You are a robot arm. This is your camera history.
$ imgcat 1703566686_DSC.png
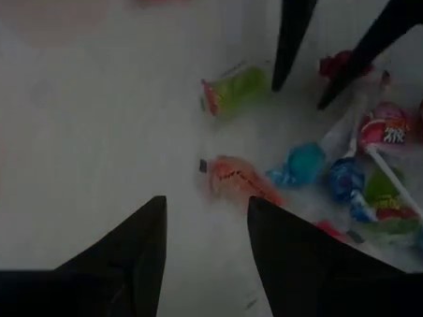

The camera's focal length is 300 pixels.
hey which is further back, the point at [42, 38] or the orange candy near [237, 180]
The point at [42, 38]
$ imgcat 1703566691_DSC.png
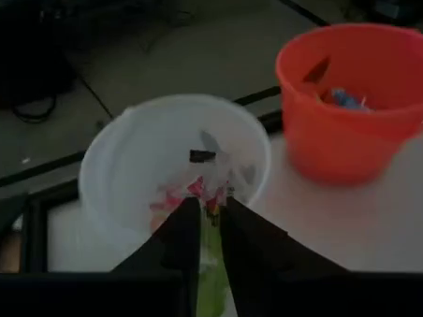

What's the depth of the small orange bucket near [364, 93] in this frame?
35.8 centimeters
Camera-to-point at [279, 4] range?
257.1 centimeters
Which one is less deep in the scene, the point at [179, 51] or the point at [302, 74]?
The point at [302, 74]
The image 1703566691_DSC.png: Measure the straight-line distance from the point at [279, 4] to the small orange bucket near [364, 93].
255.1 centimeters
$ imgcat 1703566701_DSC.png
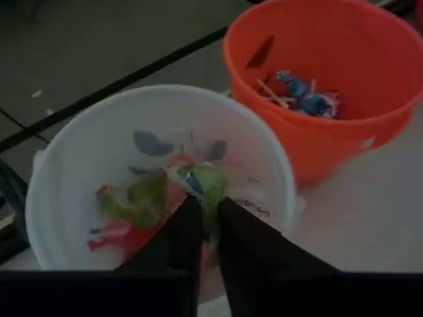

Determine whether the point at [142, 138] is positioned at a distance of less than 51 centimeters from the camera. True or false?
True
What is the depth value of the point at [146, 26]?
183.5 centimeters
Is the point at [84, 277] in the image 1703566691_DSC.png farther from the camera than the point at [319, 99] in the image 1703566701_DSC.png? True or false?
False
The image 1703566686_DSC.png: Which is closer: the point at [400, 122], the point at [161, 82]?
The point at [400, 122]
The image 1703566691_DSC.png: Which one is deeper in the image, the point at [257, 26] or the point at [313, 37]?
The point at [257, 26]
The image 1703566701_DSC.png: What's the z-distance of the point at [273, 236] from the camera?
7.6 centimeters
